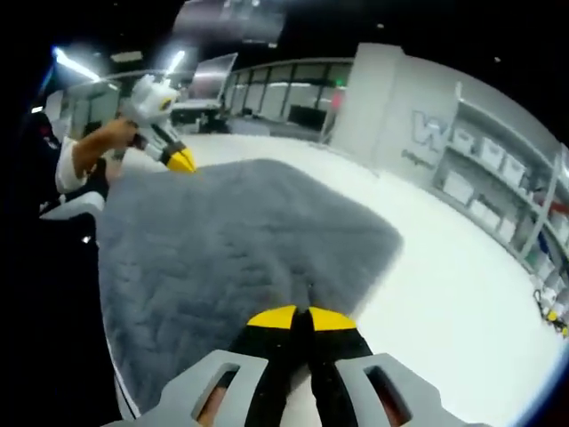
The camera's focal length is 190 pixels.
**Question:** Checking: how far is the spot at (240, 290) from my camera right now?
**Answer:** Approximately 12.4 cm.

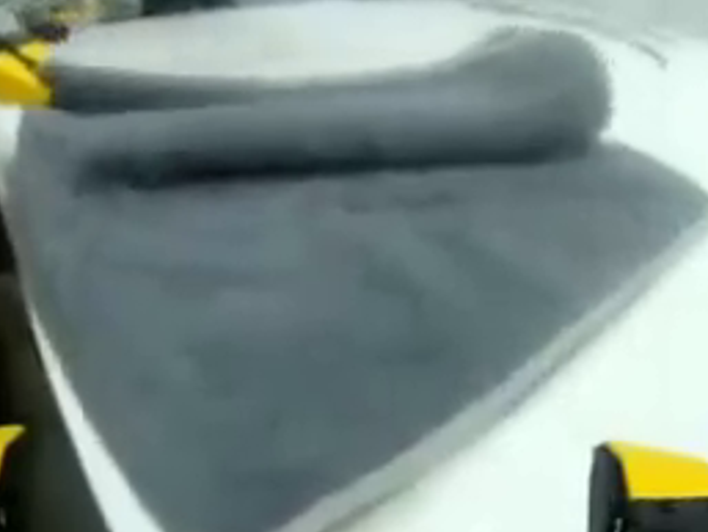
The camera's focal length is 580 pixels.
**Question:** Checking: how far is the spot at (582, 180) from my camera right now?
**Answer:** Approximately 33.1 cm.

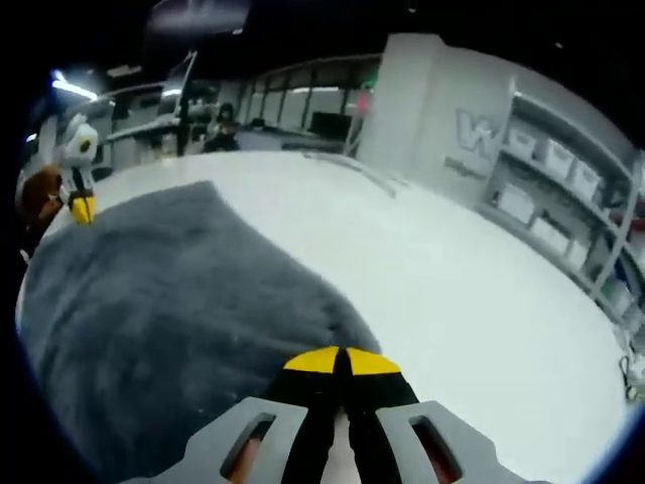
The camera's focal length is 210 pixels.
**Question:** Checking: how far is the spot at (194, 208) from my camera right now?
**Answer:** Approximately 21.7 cm.

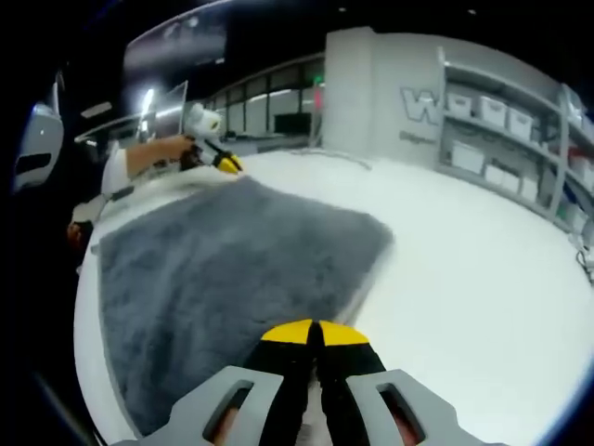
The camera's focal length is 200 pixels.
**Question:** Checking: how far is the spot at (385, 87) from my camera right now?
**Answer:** Approximately 195.4 cm.

